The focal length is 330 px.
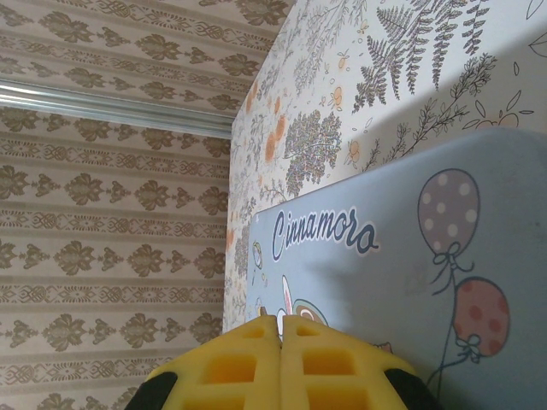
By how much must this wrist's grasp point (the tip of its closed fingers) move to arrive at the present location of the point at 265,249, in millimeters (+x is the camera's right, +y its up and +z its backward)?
(-7, 13, -77)

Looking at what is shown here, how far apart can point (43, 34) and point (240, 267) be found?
0.488 meters

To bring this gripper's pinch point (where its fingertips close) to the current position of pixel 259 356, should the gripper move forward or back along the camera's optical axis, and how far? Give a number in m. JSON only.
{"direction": "back", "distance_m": 0.024}

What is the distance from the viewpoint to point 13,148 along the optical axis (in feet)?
2.172

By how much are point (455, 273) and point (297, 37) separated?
0.371m

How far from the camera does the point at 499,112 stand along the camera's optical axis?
5.38 inches

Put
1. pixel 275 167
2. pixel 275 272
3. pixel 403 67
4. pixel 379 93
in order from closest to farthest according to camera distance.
pixel 275 272 → pixel 403 67 → pixel 379 93 → pixel 275 167

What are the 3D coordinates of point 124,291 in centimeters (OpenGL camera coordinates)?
(-31.2, -17.9, -68.2)

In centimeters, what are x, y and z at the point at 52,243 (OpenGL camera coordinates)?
(-44.4, -7.6, -65.6)

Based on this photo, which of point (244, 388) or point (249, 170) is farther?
point (249, 170)

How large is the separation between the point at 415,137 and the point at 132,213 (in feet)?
2.158

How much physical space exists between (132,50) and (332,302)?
23.63 inches

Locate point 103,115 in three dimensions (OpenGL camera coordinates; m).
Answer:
(-0.372, 0.193, -0.716)

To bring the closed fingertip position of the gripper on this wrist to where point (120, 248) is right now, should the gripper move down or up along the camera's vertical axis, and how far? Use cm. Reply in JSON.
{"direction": "down", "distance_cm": 5.7}

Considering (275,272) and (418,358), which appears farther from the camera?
(275,272)

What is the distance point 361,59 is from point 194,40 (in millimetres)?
383

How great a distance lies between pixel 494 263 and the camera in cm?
6.3

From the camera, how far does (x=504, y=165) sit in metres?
0.063

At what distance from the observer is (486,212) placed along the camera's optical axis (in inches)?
2.55

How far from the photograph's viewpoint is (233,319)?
1.843ft

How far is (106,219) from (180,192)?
163mm

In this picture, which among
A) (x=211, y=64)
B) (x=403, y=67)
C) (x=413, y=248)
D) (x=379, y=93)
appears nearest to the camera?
(x=413, y=248)

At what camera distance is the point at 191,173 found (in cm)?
77.1

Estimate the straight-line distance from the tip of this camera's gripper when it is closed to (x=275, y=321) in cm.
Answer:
0.9

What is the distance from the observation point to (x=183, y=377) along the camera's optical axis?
62 millimetres

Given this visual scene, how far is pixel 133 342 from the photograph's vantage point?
0.671 meters

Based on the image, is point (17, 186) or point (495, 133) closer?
point (495, 133)
